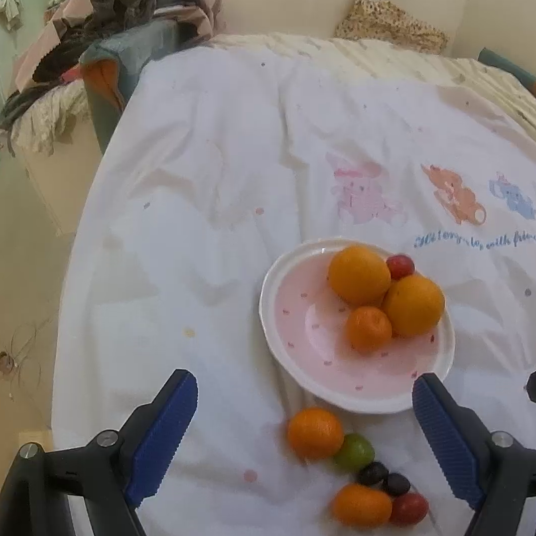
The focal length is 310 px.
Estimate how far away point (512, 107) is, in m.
0.71
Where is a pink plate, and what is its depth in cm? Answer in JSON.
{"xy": [302, 322], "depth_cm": 29.6}
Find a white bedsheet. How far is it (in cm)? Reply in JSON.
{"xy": [212, 181], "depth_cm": 37.1}
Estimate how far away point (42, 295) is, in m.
0.78
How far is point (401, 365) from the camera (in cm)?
28.4
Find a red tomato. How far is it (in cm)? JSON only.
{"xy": [400, 267], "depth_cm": 31.0}
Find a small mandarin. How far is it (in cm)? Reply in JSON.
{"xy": [369, 328], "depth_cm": 27.0}
